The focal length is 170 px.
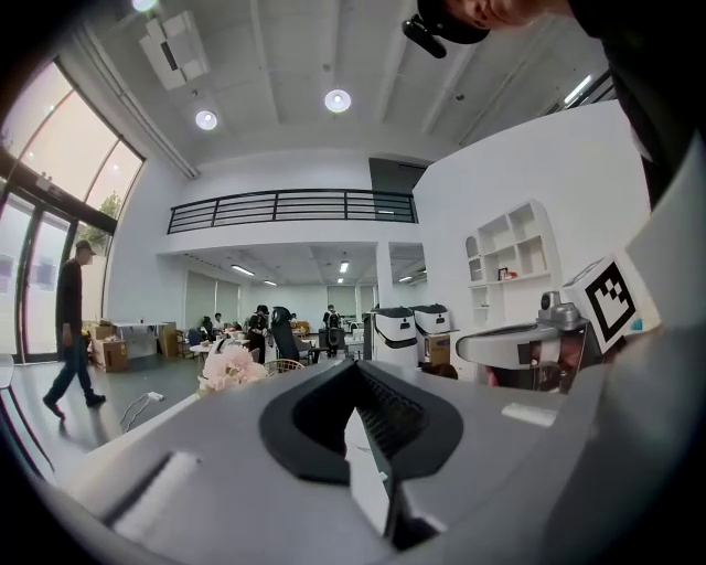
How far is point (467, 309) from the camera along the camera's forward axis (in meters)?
2.103

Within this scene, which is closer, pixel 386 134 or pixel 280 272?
pixel 386 134

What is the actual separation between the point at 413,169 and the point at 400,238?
3.308 meters

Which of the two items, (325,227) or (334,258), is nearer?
(325,227)

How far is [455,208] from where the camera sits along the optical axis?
2.256 metres

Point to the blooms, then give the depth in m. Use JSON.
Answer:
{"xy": [230, 366], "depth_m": 0.220}

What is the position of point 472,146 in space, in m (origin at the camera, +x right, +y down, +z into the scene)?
(1.738, -1.933, 1.696)

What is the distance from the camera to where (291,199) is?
11.027 ft

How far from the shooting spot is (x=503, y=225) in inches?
55.36

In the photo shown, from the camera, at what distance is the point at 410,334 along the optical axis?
206.4cm

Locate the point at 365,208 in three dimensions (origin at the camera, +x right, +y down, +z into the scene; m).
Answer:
(0.313, -1.624, 3.563)

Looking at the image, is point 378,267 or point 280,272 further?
point 280,272

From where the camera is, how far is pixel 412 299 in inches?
296.46

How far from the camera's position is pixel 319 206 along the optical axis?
11.293 ft

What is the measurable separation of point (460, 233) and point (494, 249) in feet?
2.218

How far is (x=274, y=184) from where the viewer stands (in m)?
3.416

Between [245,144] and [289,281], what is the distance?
17.409ft

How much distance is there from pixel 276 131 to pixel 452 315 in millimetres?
5946
